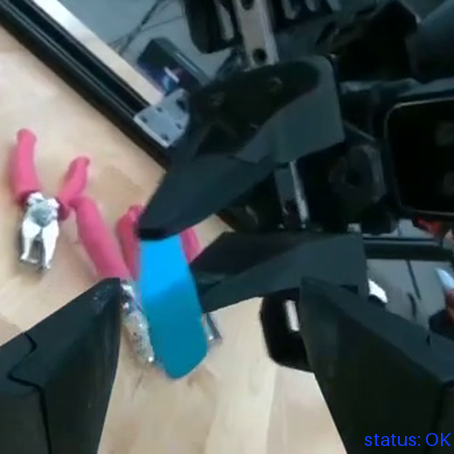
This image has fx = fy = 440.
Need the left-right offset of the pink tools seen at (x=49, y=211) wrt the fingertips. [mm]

Left by 96 mm

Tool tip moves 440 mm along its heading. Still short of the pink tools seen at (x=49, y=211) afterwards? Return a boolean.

False

